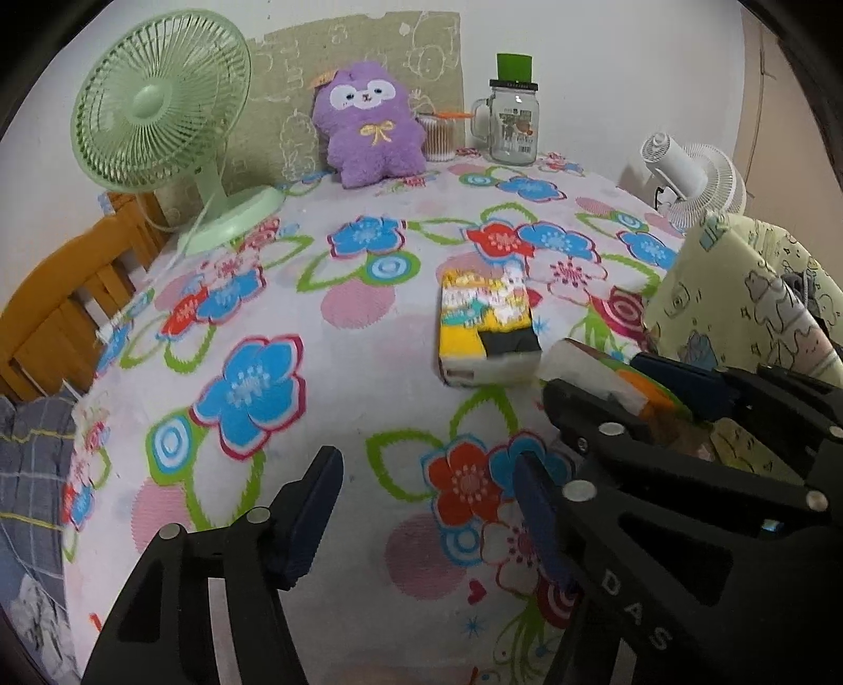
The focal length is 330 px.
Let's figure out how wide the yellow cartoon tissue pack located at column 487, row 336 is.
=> approximately 4.9 cm
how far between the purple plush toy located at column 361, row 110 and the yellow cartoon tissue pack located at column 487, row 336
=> approximately 37.2 cm
